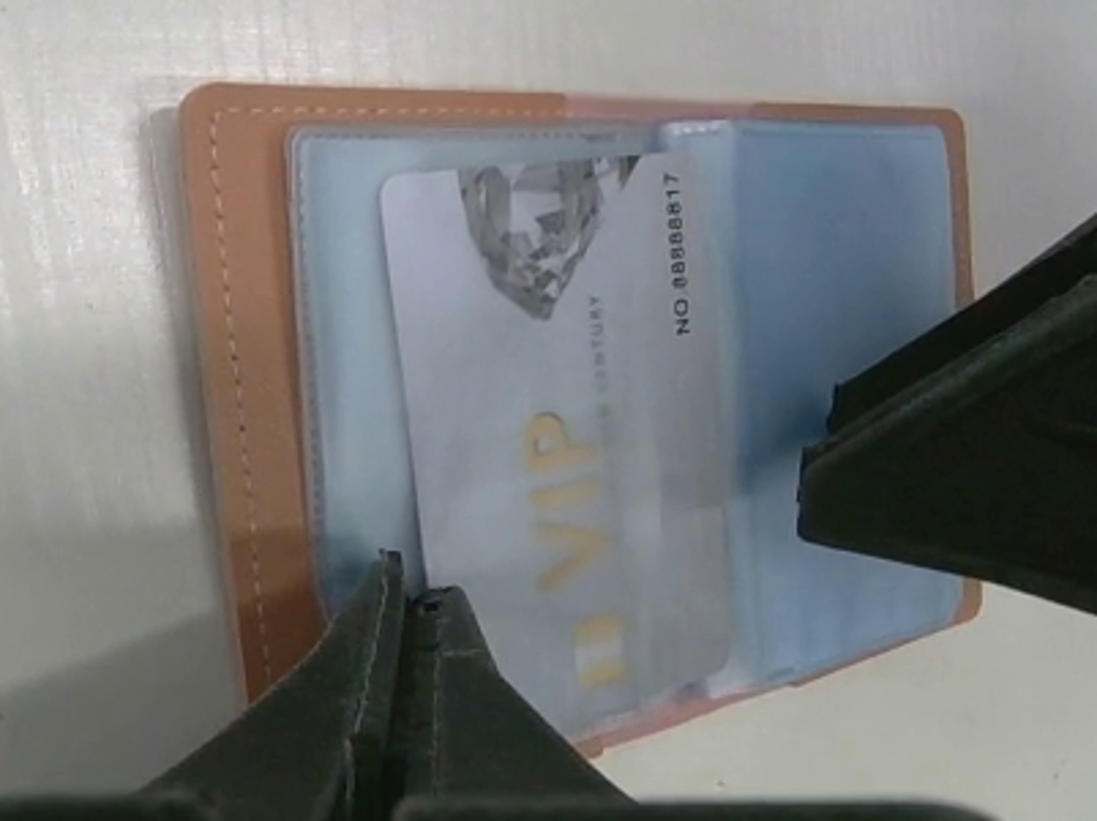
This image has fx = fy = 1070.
The object referred to as the pale grey VIP credit card is roughly 9 cm long.
